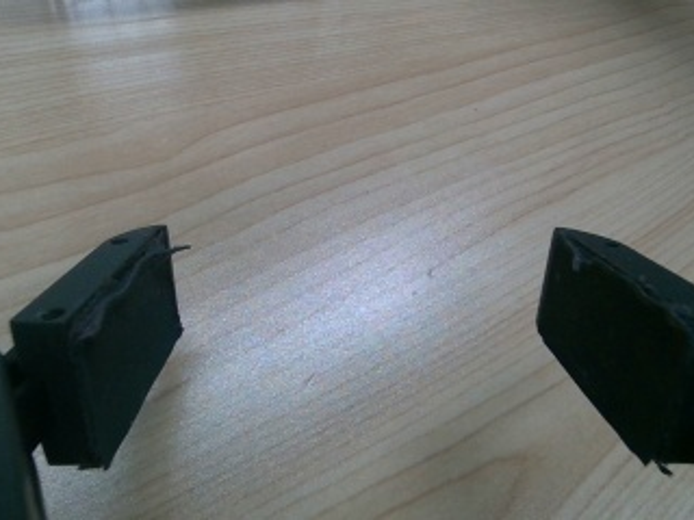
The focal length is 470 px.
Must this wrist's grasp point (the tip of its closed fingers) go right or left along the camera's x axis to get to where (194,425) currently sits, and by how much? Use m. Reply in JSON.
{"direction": "left", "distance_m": 0.041}

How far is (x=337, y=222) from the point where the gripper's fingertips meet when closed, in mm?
38

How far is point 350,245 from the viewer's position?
0.467 feet

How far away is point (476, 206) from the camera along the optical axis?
0.534ft

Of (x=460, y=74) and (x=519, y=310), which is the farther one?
(x=460, y=74)

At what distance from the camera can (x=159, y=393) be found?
0.108m

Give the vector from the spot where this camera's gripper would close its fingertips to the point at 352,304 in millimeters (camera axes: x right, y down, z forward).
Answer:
(-4, 10, 20)

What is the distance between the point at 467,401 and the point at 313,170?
3.34 inches

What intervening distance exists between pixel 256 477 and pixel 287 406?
0.017 metres

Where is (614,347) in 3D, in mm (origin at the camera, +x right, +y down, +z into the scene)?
(46, 15, 83)

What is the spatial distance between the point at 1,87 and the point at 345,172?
112 millimetres

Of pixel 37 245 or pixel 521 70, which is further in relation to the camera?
pixel 521 70

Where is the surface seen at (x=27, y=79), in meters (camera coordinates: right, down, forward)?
(-0.104, -0.059, 0.148)

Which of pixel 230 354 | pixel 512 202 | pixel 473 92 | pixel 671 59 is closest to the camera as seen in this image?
pixel 230 354

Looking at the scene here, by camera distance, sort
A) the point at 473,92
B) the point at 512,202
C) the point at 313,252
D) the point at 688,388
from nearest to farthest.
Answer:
the point at 688,388 < the point at 313,252 < the point at 512,202 < the point at 473,92

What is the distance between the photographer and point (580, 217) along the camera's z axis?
0.172 meters

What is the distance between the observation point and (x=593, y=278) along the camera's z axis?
87mm

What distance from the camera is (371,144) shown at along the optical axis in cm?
16.7

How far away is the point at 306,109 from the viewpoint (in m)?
0.169

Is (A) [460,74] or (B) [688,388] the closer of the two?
(B) [688,388]

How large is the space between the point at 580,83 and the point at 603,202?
0.074 metres

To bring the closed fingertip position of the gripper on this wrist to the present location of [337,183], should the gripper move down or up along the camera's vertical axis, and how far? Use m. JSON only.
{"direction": "up", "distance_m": 0.027}

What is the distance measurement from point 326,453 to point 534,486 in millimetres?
53

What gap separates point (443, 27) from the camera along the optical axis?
0.220m

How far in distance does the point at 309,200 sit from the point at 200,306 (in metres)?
0.048

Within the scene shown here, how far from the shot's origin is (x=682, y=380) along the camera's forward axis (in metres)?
0.069

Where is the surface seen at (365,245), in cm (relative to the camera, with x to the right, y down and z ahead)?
(0.5, -0.4, 14.4)
